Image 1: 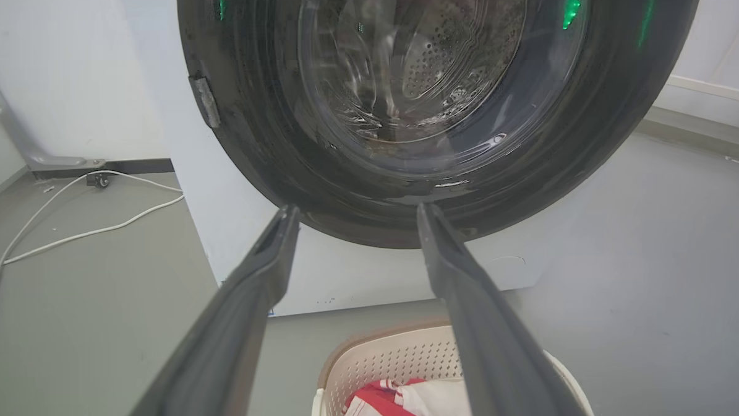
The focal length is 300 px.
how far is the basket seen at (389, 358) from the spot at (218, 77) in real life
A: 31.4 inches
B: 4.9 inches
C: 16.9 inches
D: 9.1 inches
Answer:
C: 16.9 inches
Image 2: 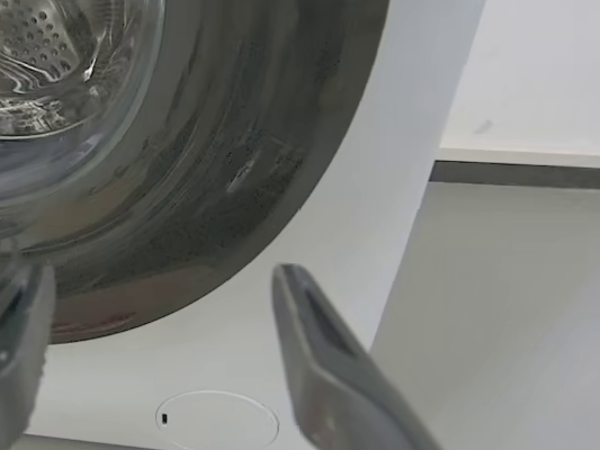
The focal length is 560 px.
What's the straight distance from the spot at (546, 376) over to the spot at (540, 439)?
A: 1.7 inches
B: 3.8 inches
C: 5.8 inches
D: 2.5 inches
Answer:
B: 3.8 inches
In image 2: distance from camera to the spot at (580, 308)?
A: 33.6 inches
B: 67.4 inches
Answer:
A: 33.6 inches
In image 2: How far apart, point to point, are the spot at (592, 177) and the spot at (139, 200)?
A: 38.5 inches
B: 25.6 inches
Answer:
A: 38.5 inches
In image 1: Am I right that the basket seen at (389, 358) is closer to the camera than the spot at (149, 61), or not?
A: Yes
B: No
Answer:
B: No
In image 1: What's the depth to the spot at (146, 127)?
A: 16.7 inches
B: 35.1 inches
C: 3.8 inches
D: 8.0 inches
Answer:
B: 35.1 inches
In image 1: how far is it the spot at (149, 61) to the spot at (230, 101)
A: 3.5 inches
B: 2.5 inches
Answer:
A: 3.5 inches
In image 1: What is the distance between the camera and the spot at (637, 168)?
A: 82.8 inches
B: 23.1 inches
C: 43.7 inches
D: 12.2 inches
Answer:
C: 43.7 inches
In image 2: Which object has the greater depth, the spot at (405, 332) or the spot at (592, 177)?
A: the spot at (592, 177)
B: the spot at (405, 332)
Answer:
A: the spot at (592, 177)
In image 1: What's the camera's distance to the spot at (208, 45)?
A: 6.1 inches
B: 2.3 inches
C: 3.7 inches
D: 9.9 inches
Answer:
D: 9.9 inches
